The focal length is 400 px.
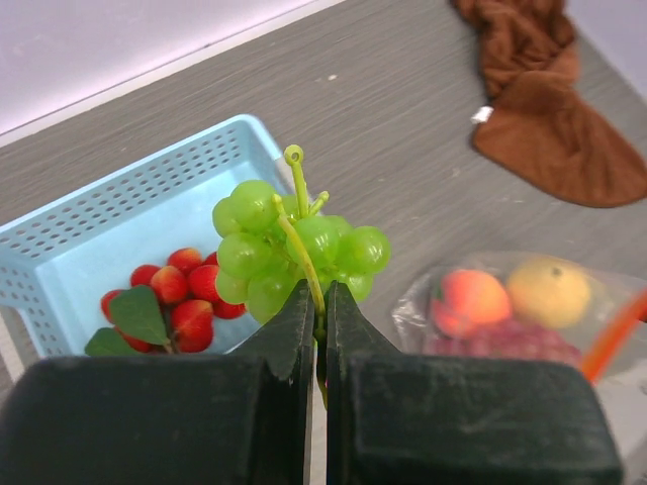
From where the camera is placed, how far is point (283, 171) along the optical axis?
0.400 metres

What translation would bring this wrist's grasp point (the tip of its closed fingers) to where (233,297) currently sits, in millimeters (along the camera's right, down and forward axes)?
(-33, 4, 7)

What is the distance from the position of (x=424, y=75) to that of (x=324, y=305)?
0.524 metres

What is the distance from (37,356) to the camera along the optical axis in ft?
1.163

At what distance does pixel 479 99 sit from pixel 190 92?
0.393m

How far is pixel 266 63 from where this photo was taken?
1.751ft

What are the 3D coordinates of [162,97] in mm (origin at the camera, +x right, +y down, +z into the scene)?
(-207, -187, 504)

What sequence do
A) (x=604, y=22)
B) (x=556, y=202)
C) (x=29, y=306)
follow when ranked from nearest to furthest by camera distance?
1. (x=29, y=306)
2. (x=556, y=202)
3. (x=604, y=22)

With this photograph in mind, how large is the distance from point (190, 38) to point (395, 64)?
0.281 meters

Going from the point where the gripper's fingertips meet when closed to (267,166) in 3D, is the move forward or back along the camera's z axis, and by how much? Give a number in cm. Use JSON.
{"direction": "forward", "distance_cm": 28.6}

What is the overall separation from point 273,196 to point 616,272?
0.527 metres

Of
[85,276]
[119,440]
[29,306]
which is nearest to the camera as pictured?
[119,440]

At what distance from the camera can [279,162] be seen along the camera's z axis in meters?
0.401

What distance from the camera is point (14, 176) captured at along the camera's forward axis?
45.4 cm

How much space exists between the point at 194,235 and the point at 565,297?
0.391 m

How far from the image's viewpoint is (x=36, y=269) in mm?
410

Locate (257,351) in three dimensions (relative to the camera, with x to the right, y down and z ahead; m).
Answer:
(-0.014, 0.022, 0.083)

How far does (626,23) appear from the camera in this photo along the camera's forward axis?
596mm

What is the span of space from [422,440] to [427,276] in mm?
455

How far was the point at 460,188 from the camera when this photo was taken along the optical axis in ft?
1.669

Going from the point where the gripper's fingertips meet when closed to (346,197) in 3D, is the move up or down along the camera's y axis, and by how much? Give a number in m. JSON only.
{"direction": "up", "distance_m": 0.074}

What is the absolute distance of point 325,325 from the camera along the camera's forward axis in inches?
4.09

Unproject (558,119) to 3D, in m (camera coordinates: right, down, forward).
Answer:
(0.316, -0.167, 0.529)

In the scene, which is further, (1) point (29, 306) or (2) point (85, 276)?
(2) point (85, 276)

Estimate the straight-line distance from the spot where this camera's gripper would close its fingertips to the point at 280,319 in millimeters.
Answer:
47

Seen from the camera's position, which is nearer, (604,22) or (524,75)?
(524,75)

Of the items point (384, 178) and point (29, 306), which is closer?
point (29, 306)
